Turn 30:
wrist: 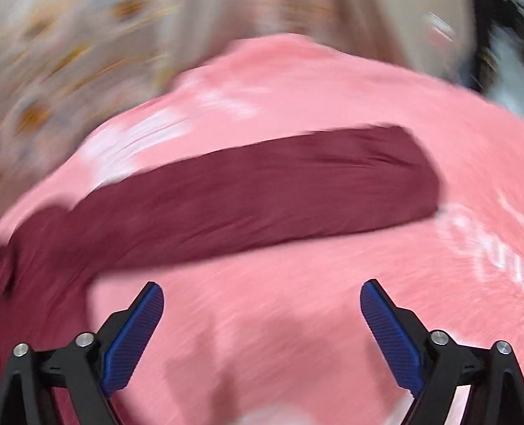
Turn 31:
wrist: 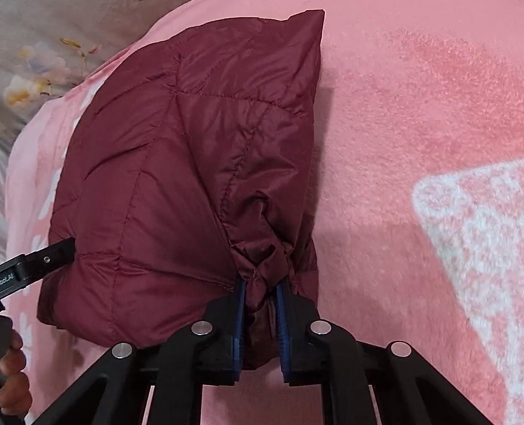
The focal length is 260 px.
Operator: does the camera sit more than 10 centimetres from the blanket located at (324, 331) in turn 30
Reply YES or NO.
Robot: YES
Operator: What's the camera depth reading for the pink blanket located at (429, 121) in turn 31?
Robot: about 12.5 centimetres
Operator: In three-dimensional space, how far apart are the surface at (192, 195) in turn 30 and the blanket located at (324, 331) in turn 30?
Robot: about 19.7 centimetres
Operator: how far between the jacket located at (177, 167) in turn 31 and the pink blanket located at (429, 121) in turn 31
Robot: about 14.6 centimetres
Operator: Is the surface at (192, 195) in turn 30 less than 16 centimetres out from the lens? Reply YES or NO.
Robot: NO
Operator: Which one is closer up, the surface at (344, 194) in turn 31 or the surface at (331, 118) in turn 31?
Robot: the surface at (344, 194) in turn 31
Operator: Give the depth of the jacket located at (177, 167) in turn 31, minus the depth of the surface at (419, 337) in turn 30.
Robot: 6.0 centimetres
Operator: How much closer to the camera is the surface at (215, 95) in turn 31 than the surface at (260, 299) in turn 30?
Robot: 5.1 centimetres
